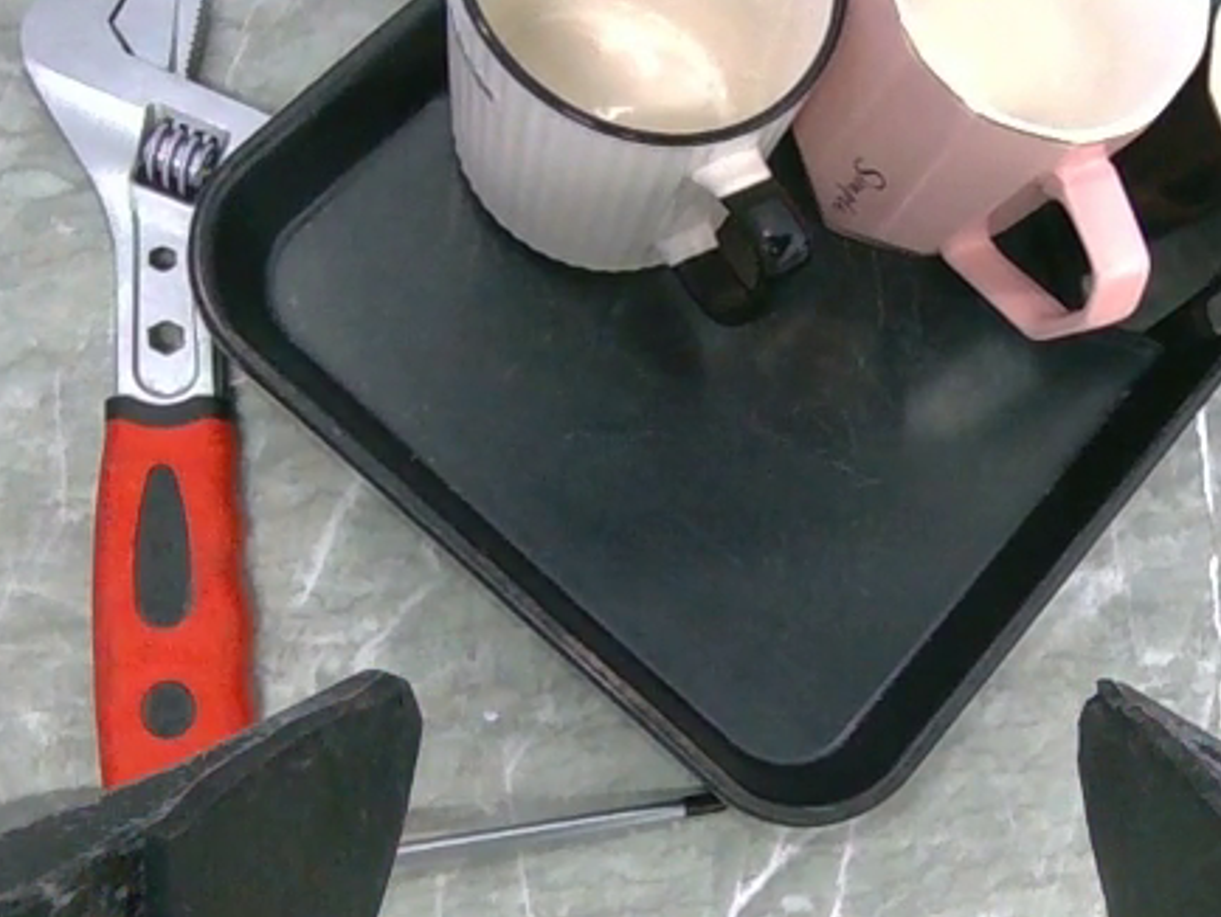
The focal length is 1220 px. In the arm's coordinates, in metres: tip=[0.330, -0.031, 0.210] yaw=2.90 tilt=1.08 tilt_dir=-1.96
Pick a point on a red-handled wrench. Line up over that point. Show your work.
Red-handled wrench: pixel (150, 127)
Spot straight below the gripper: (578, 735)
Error right in the image ≈ -0.118 m
Error up in the image ≈ 0.153 m
Image right, in the arm's axes = (cos(yaw), sin(yaw)) = (cos(2.90), sin(2.90)) = (-0.971, 0.239)
Image up, in the arm's axes = (-sin(yaw), cos(yaw)) = (-0.239, -0.971)
Move = error right × image right + error up × image up = -0.118 × (-0.971, 0.239) + 0.153 × (-0.239, -0.971) = (0.078, -0.177) m
New position = tip + move = (0.330, -0.031) + (0.078, -0.177) = (0.408, -0.208) m
Distance to move = √(0.078² + (-0.177)²) = 0.193 m
Lined up to begin with (within 0.02 m)? 0.193 ≥ 0.02, so no
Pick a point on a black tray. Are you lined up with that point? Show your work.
Black tray: pixel (780, 507)
Spot straight below the gripper: (578, 735)
Error right in the image ≈ 0.057 m
Error up in the image ≈ 0.067 m
Image right, in the arm's axes = (cos(yaw), sin(yaw)) = (cos(2.90), sin(2.90)) = (-0.971, 0.239)
Image up, in the arm's axes = (-sin(yaw), cos(yaw)) = (-0.239, -0.971)
Move = error right × image right + error up × image up = 0.057 × (-0.971, 0.239) + 0.067 × (-0.239, -0.971) = (-0.071, -0.051) m
New position = tip + move = (0.330, -0.031) + (-0.071, -0.051) = (0.259, -0.082) m
Distance to move = √((-0.071)² + (-0.051)²) = 0.087 m
Lined up (within 0.02 m)? 0.087 ≥ 0.02, so no
